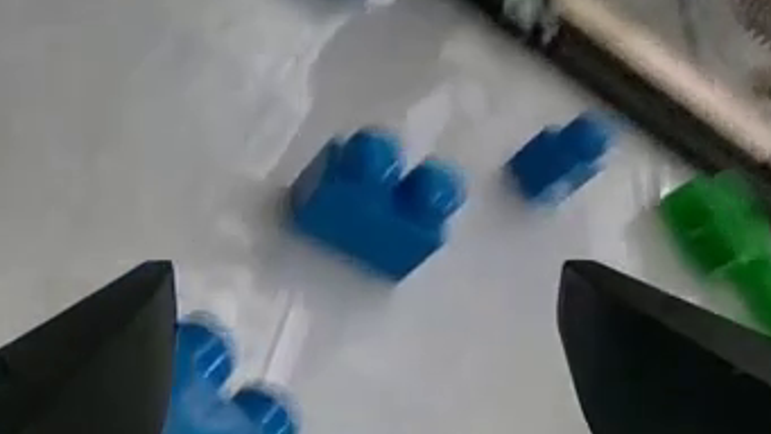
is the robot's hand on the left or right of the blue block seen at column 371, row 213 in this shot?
left
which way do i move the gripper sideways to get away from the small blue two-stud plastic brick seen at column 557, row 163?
left
